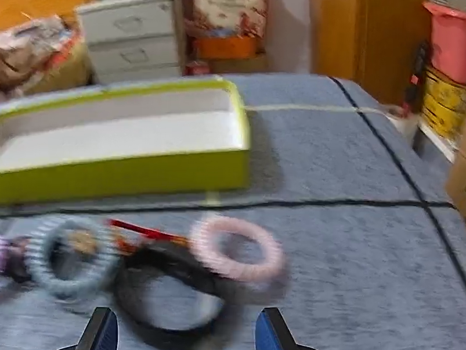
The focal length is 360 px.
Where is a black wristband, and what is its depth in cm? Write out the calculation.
Location: (168, 258)
Edges: (138, 335), (195, 258)
Size in pixels = √((195 - 138)² + (335 - 258)²) = 96 px
Physical size ≈ 4.8 cm
Distance = focal length × physical size / size in pixels = 360 × 4.8 / 96 = 18.0 cm
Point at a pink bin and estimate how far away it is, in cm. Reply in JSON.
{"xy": [465, 64], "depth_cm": 66.1}
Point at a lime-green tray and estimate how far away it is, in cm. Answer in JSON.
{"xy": [172, 135], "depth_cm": 32.5}
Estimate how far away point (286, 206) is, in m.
0.230
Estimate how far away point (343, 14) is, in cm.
94.3
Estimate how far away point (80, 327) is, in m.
0.176
